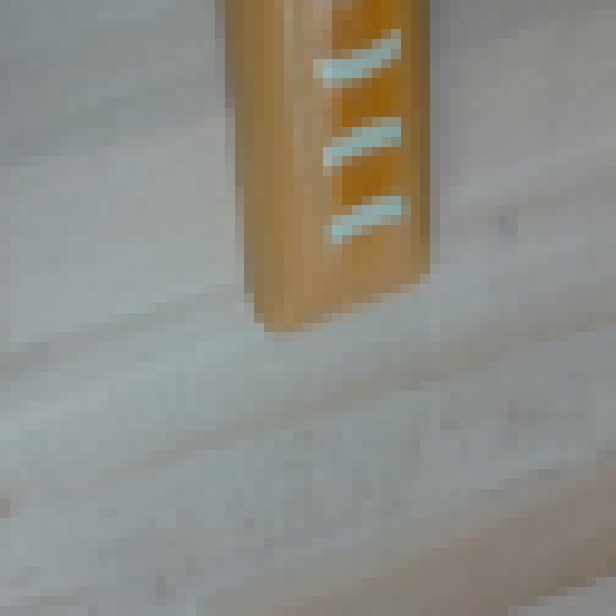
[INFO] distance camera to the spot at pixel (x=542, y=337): 15 in
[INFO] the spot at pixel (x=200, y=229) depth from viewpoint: 13 in
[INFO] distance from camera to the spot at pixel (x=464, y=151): 13 in
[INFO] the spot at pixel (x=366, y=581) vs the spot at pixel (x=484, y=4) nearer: the spot at pixel (x=484, y=4)
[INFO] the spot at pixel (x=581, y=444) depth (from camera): 15 in
